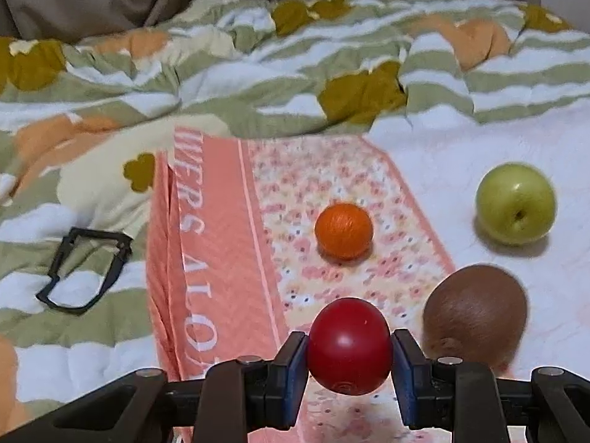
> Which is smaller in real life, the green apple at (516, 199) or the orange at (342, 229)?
orange
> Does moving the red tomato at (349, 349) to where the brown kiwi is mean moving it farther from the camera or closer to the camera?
farther
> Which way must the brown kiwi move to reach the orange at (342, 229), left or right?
left
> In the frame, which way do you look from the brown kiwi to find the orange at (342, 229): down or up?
up
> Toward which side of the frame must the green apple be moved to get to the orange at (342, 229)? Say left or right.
left
